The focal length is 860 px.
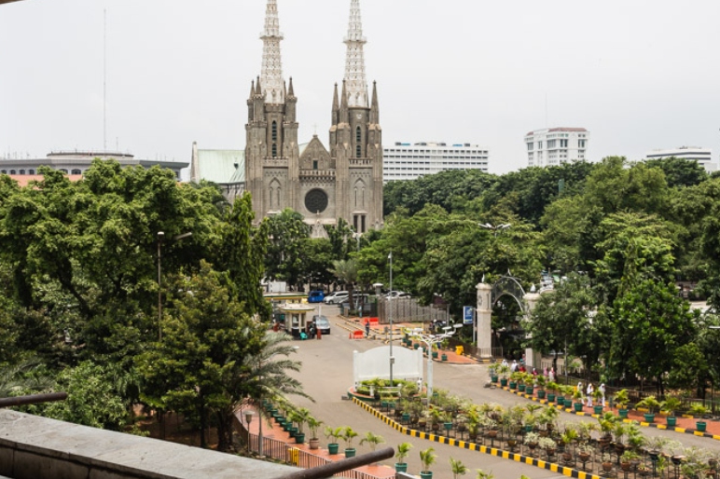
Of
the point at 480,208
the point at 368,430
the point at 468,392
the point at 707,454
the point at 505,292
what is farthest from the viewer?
the point at 480,208

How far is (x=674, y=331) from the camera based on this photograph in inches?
1074

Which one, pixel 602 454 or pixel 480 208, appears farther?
pixel 480 208

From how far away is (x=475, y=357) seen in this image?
37850 mm

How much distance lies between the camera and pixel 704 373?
2679cm

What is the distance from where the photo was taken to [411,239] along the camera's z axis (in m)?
52.7

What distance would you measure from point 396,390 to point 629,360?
7.47 m

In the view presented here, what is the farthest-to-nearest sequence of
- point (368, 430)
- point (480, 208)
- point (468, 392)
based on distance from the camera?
point (480, 208) > point (468, 392) > point (368, 430)

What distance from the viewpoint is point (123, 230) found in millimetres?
21788

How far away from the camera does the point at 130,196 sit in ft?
77.7

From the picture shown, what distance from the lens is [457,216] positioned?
175 feet

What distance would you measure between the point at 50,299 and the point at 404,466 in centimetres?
1048

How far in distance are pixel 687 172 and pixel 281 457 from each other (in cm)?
5666

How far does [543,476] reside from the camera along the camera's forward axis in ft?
64.3

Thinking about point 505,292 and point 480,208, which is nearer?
point 505,292

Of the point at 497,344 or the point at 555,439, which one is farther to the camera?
the point at 497,344

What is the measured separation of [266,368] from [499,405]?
772 centimetres

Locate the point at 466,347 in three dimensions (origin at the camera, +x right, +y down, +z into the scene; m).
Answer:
(4.93, 4.95, 39.88)

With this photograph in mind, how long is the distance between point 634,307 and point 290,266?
35778mm

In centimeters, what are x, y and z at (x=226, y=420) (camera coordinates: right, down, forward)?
(-315, 427, 2060)

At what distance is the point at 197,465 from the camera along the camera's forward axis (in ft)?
17.2

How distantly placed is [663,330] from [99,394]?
17327 millimetres

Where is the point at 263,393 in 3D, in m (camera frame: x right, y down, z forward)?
(-2.22, 3.55, 20.10)
